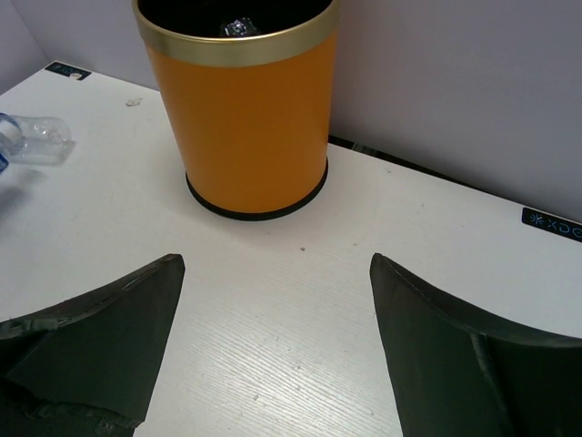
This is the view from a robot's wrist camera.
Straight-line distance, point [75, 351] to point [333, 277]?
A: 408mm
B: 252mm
A
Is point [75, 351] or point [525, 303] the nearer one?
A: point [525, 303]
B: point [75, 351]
B
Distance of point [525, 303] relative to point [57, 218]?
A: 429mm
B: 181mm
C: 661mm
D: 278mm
C
